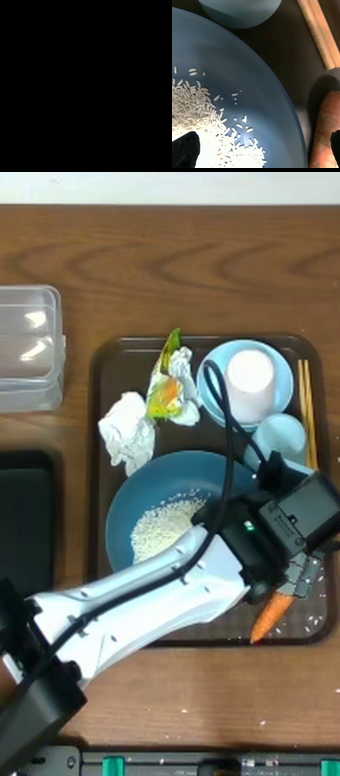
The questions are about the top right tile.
Before approaching the large dark-blue bowl located at (254, 71), how far must I move horizontally and vertically to be lined up (cm)?
Left: 0.5 centimetres, up: 3.7 centimetres.
from the fingertips, is the white rice located at (173, 113) under 10 centimetres away
Write 1 for yes and 0 for no.
1
Would the large dark-blue bowl located at (254, 71) remain out ahead of the end effector after it moves 1 centimetre forward? Write 1 for yes and 0 for no.
1
